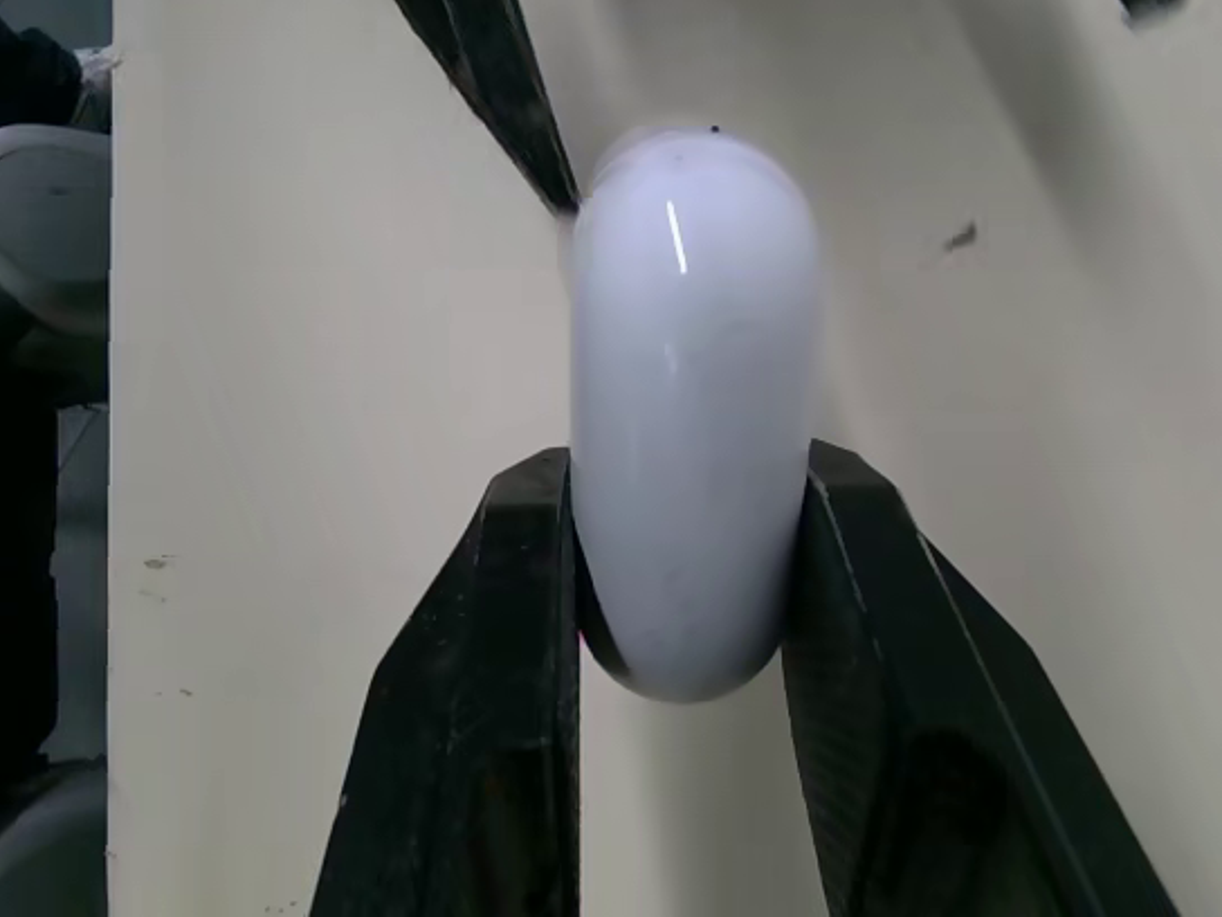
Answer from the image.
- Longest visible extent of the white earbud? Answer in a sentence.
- I'd put the white earbud at 48 mm.
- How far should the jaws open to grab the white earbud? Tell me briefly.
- Around 20 mm across.
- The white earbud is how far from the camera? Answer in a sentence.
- I'd estimate 67 mm.
